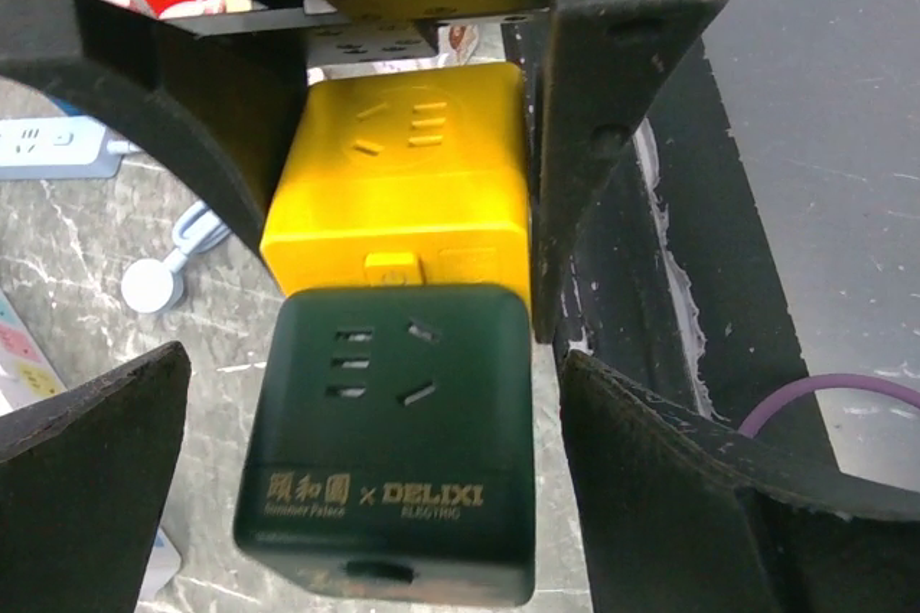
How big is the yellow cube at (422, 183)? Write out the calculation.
True span ~ 5.6 cm
Edge pixels: (280, 183), (527, 183)
Apparent span = 527 - 280 = 247 px
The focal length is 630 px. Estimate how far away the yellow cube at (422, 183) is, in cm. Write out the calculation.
Depth = focal length * true span / apparent span = 630 * 5.6 / 247 = 14.3 cm
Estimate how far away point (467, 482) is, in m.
0.11
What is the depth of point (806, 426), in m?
0.31
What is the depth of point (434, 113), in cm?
14.9
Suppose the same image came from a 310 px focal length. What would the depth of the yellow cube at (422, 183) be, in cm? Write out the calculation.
Depth = focal length * true span / apparent span = 310 * 5.6 / 247 = 7.0 cm
